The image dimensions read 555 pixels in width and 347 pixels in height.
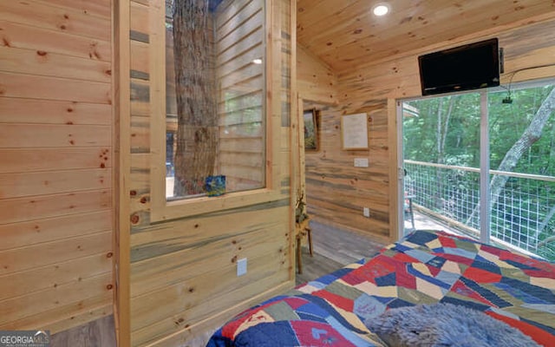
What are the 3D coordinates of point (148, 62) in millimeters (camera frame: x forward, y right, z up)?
(1446, -731, 628)

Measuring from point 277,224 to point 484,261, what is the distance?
4.42 ft

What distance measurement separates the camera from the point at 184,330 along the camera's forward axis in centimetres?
163

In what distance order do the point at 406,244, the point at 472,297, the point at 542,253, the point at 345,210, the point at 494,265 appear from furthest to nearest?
the point at 345,210
the point at 542,253
the point at 406,244
the point at 494,265
the point at 472,297

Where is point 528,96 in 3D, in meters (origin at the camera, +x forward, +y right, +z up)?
(2.39, 2.36, 0.72)

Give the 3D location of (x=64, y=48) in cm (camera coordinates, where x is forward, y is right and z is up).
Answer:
(174, -145, 86)

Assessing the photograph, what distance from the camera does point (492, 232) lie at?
270 cm

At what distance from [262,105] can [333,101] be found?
2030 mm

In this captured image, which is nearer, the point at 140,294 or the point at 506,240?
the point at 140,294

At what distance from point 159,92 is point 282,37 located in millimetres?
1135

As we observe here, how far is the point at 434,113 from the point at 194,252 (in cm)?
305

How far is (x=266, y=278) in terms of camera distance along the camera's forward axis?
2.08 meters

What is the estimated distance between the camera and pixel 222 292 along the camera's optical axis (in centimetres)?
181

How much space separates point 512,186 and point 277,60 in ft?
8.81

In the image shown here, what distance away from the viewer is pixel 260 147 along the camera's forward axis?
2.11 m

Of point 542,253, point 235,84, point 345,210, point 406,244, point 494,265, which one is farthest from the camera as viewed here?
point 345,210

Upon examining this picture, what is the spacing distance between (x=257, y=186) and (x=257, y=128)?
477mm

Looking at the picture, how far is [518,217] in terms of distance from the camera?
264cm

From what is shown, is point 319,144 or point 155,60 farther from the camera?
point 319,144

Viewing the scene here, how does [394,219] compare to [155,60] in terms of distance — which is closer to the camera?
[155,60]

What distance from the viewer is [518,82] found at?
7.73 feet

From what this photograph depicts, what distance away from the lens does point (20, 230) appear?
1.64 metres

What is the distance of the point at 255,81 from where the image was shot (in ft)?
6.94
